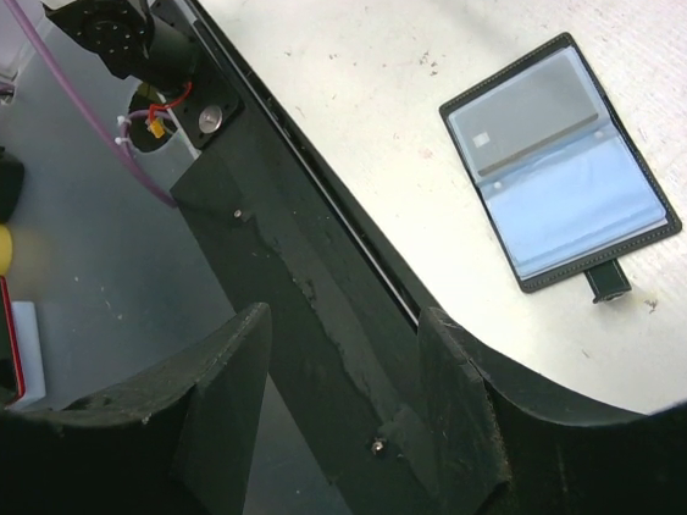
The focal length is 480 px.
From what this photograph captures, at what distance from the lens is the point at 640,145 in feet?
1.000

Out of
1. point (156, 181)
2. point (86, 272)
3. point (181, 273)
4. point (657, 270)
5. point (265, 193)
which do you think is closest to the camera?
point (657, 270)

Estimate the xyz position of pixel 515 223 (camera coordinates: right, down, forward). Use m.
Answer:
(0.120, -0.023, 0.333)

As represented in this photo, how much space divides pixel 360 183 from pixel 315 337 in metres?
0.135

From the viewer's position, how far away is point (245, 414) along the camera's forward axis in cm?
11.3

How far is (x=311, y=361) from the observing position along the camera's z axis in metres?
0.406

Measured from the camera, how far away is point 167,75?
47.7cm

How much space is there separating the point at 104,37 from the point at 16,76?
0.411 metres

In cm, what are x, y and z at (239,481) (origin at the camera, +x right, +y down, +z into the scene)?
(-2.3, 5.0, 10.7)

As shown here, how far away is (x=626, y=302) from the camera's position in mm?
300

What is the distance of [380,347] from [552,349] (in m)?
0.127

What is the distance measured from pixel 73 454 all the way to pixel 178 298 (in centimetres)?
46.4

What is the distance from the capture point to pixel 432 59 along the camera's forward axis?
1.252 feet

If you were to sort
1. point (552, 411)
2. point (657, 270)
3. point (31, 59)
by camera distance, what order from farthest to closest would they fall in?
point (31, 59) → point (657, 270) → point (552, 411)

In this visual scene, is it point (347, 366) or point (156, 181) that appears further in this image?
point (156, 181)

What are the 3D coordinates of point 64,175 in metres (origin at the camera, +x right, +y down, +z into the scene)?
(-0.356, -0.105, 0.612)

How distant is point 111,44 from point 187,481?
436 mm

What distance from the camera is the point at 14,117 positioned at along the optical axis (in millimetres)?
687

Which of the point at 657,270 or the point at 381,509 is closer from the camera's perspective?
the point at 657,270

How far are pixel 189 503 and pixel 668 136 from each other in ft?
1.116

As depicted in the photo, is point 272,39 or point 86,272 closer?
point 272,39

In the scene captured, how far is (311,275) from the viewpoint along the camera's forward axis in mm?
416

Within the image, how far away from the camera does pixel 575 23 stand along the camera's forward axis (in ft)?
1.086
